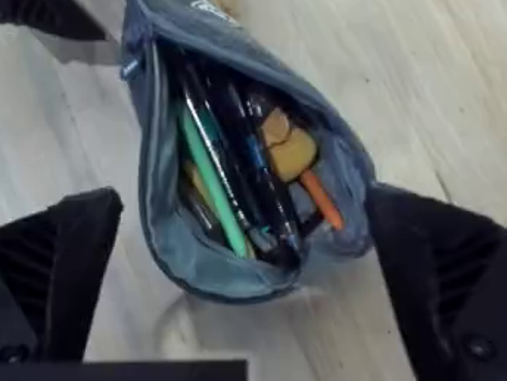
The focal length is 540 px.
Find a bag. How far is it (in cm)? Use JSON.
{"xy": [176, 22], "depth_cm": 32.1}
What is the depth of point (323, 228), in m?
0.37
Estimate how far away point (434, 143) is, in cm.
37.6
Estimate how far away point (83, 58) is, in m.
0.42
